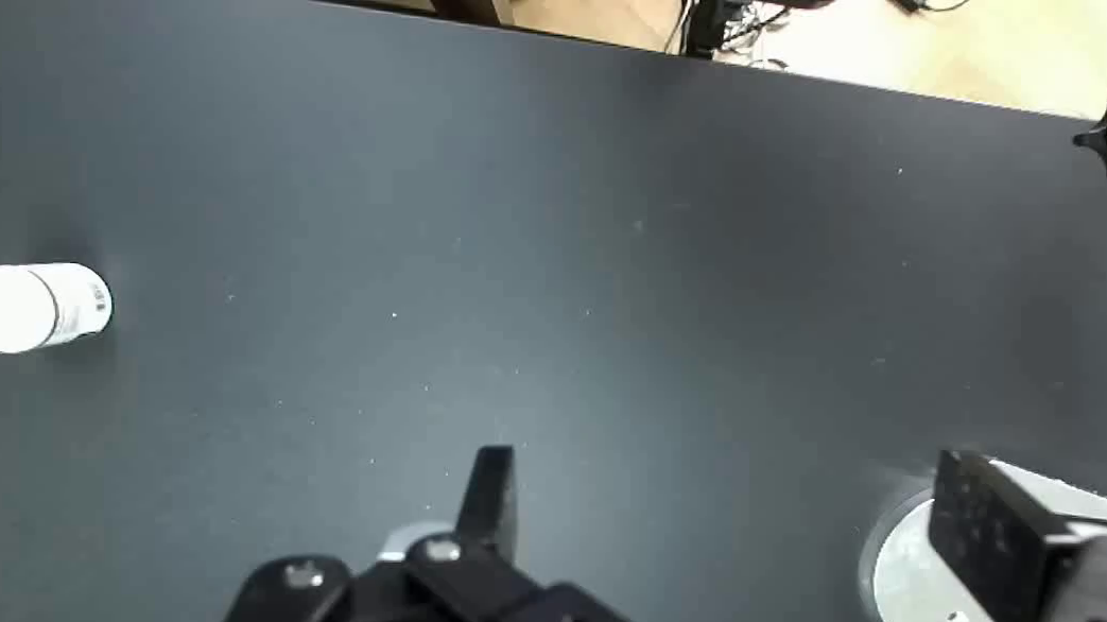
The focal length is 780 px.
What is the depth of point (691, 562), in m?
0.622
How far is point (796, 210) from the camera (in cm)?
57.4
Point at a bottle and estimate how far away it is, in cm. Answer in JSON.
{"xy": [22, 308], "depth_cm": 50.4}
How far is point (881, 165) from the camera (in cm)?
57.0
